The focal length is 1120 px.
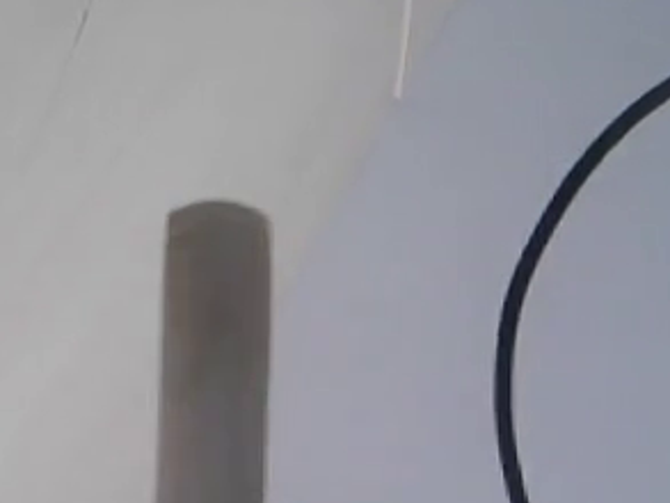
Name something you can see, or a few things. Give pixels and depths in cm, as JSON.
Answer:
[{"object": "brush handle", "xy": [218, 362], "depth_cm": 9.6}]

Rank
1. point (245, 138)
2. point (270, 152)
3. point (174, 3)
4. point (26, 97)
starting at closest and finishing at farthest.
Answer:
point (26, 97) → point (174, 3) → point (245, 138) → point (270, 152)

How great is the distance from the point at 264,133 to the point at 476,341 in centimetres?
23.3

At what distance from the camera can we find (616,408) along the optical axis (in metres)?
0.721

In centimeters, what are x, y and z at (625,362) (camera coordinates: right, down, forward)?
(18.2, 7.1, 74.2)

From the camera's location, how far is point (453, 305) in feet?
2.502

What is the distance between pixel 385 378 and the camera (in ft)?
2.376

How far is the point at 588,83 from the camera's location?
898mm

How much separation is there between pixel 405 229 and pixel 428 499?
205 mm

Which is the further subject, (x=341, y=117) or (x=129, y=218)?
(x=341, y=117)

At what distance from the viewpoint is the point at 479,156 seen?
33.31 inches

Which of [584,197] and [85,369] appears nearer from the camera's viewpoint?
[85,369]

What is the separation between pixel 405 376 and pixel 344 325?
0.176ft

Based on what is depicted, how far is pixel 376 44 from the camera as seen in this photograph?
2.447ft

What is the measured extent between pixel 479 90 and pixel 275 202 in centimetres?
28.7

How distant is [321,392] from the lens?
71.4 cm

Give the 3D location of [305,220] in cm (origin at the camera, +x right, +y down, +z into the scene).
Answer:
(-1.9, -2.0, 73.6)

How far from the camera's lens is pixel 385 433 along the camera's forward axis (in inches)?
27.51
